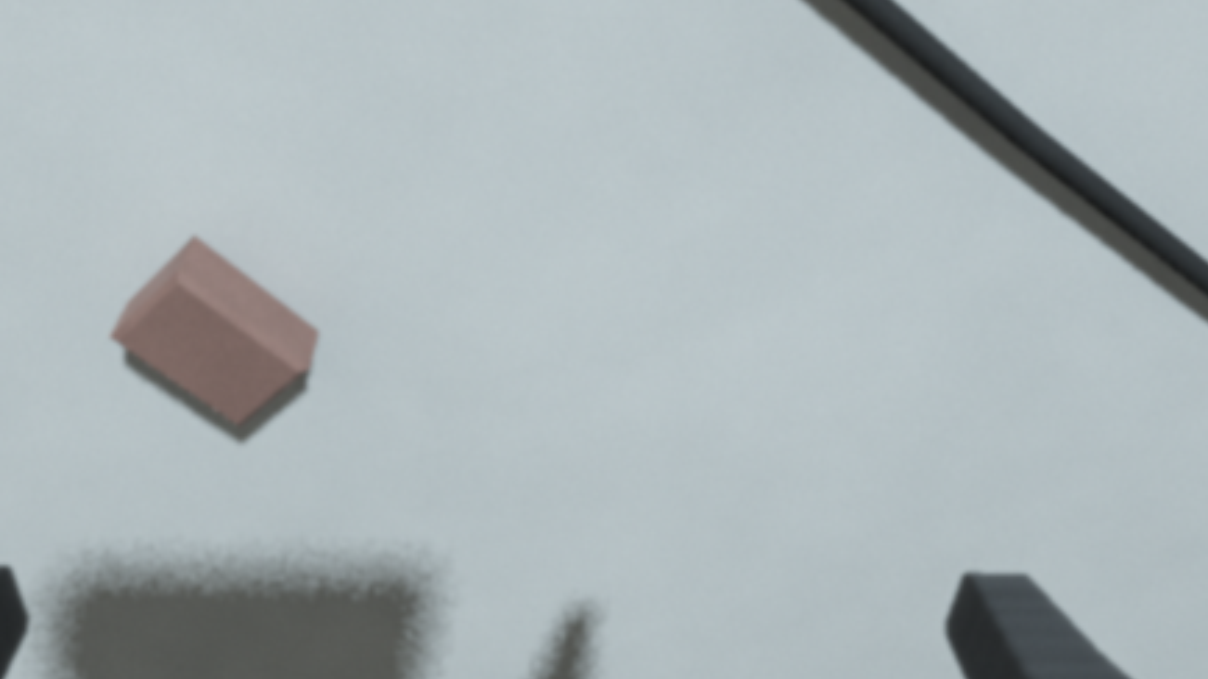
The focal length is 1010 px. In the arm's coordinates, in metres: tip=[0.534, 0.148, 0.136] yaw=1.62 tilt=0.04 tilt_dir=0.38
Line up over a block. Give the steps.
Block: pixel (215, 332)
Going straight down, the gripper lands at: (490, 182)
Gap right in the picture ≈ -0.043 m
Gap up in the picture ≈ -0.020 m
Picture right, in the arm's axes = (cos(yaw), sin(yaw)) = (cos(1.62), sin(1.62)) = (-0.049, 0.999)
Picture up, in the arm's axes = (-sin(yaw), cos(yaw)) = (-0.999, -0.049)
Move = gap right * picture right + gap up * picture up = -0.043 * (-0.049, 0.999) + (-0.020) * (-0.999, -0.049) = (0.022, -0.042) m
Target = tip + move = (0.534, 0.148) + (0.022, -0.042) = (0.556, 0.106) m
Length of the move = sqrt(0.022^2 + (-0.042)^2) = 0.047 m
Lined up already (within 0.02 m)? 0.047 >= 0.02, so no
